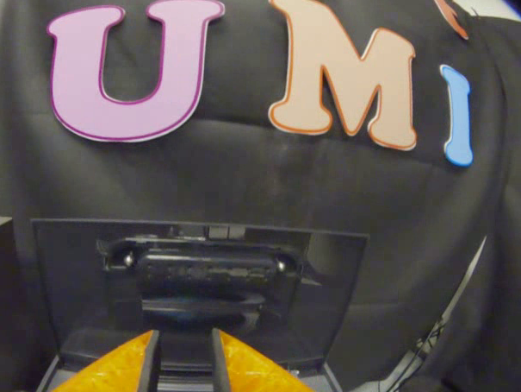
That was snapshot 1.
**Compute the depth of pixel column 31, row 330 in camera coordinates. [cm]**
20.1 centimetres or so.

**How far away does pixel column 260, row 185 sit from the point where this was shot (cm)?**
About 45.7 centimetres.

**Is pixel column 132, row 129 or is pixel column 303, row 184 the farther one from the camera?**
My answer is pixel column 303, row 184.

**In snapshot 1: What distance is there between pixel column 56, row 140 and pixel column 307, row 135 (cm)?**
Close to 41.9 centimetres.

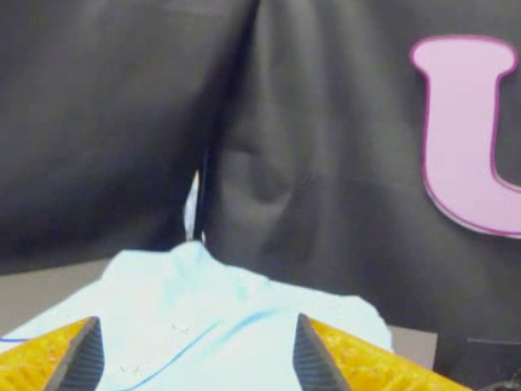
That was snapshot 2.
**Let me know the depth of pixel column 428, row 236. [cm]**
It's roughly 53.1 centimetres from the lens.

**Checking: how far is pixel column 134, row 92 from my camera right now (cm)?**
It's 43.5 centimetres away.

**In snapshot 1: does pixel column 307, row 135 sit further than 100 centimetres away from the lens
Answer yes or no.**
No.

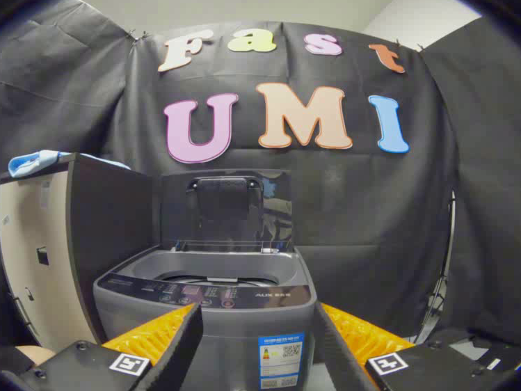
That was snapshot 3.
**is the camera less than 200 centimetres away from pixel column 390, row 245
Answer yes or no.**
Yes.

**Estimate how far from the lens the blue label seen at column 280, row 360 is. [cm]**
That's 20.2 centimetres.

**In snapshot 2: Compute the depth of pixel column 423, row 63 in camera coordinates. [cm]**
Looks like 49.6 centimetres.

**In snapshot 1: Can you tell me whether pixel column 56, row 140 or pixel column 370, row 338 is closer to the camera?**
It looks like pixel column 56, row 140 is nearer.

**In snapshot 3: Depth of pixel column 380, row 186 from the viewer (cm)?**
The camera is 74.4 centimetres from pixel column 380, row 186.

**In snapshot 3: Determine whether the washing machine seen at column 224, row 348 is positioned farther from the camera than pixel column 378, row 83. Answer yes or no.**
No.

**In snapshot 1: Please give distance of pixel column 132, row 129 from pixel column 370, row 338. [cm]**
It comes to 77.2 centimetres.

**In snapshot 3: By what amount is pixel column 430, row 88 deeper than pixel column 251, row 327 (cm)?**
That's about 55.3 centimetres.

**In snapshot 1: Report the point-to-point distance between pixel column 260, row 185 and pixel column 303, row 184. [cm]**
Somewhere around 7.3 centimetres.

